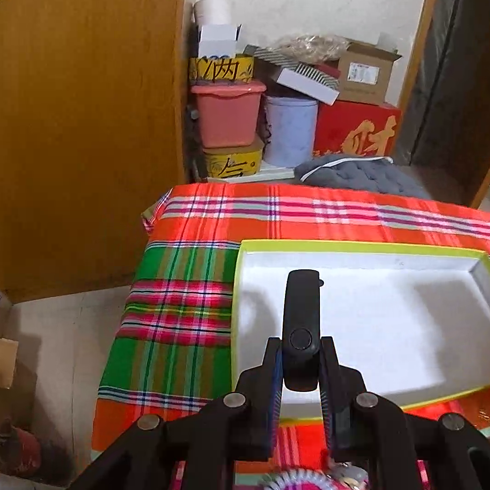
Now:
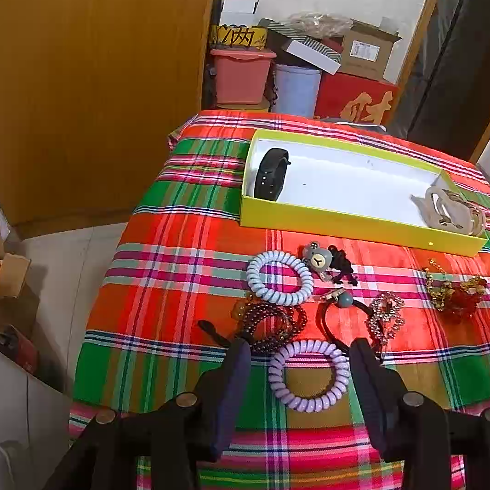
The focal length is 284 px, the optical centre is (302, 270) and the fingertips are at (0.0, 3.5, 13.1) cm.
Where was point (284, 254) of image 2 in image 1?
[304, 472]
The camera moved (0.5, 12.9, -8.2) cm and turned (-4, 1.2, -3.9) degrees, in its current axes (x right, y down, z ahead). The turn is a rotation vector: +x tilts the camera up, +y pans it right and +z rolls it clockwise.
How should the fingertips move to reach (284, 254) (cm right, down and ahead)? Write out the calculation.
Match in image 1: (304, 472)
Lens distortion: too large to triangulate
Depth: about 23.4 cm
Right of the camera = (x - centre x) * depth / focal length = (284 - 302) * 23.4 / 284 = -1.5 cm
Down from the camera = (y - centre y) * depth / focal length = (254 - 270) * 23.4 / 284 = -1.3 cm
Offset = (right, down, depth) - fingertips = (-1.5, -1.3, 23.4) - (0.0, 3.5, 13.1) = (-1.5, -4.8, 10.3) cm
Between the fingers? no
